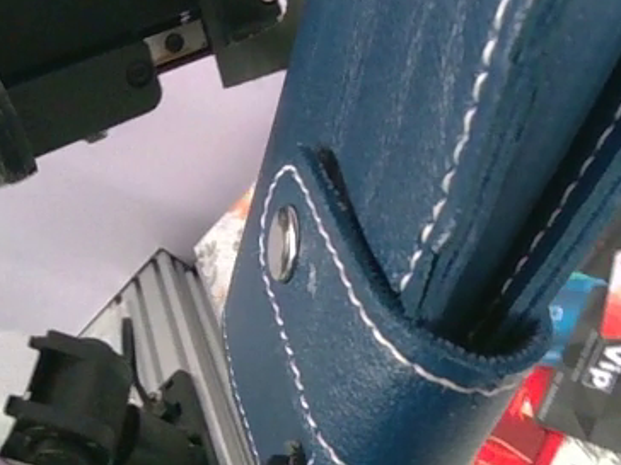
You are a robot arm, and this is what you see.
Give me the depth of the point at (459, 445). Measure in cm. No need to be exact.
Answer:
7 cm.
The point at (577, 326) is how far from the camera? Measure in cm. No need to be exact.
Answer:
40 cm.
Depth check: which is nearer the camera, the point at (323, 188) or the point at (145, 278)?
Answer:
The point at (323, 188).
Estimate the distance from the camera to the point at (388, 87). Measure in cm. No need to be exact.
Answer:
7 cm.
What's the depth of the point at (244, 135) in this frame? Measure in cm. No need to be exact.
Answer:
77 cm.
Based on this photo, what's the distance between the point at (236, 205) and the point at (323, 188)? Measure in cm. No need to be exact.
Answer:
69 cm.
